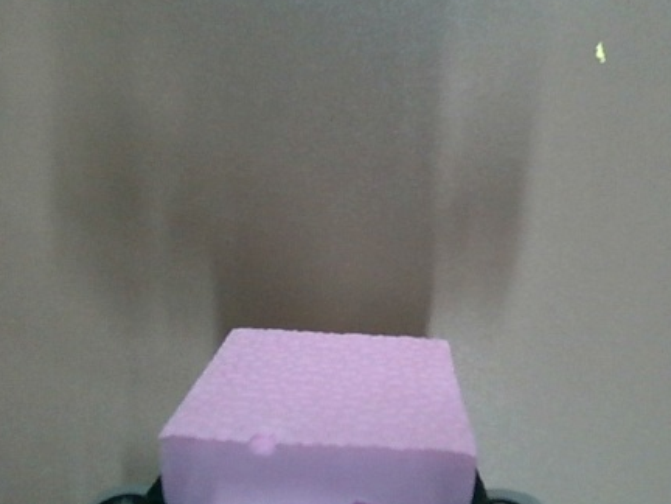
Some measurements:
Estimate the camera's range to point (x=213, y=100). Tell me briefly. Estimated at 7.2 inches.
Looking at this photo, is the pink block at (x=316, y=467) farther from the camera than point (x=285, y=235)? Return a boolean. False
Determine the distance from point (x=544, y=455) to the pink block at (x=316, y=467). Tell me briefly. Close to 4.7 inches.
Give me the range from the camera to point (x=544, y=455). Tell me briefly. Depth: 7.9 inches.
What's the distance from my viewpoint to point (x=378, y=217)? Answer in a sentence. It's roughly 7.4 inches from the lens.
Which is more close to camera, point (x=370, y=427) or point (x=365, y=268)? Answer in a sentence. That's point (x=370, y=427).
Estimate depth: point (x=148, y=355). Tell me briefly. 7.9 inches from the camera.
